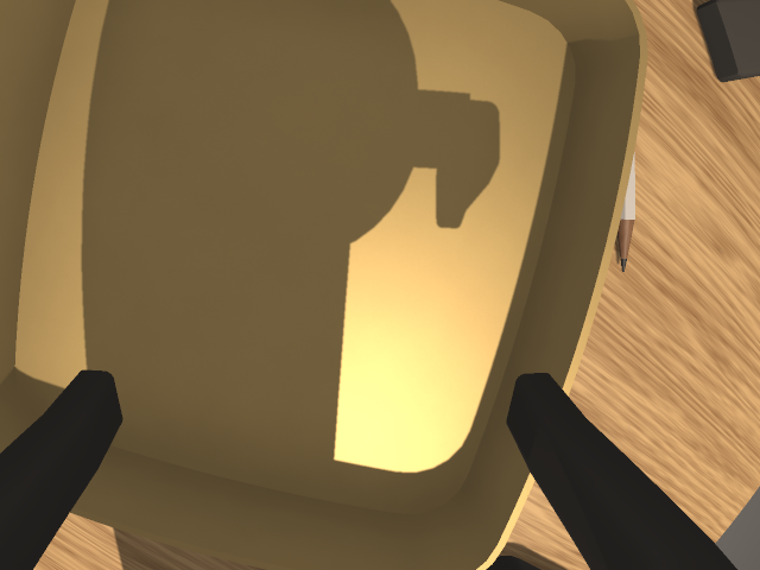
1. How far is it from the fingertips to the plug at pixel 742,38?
229 millimeters
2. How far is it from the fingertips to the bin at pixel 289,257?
86 millimeters
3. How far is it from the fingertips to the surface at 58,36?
172 millimeters
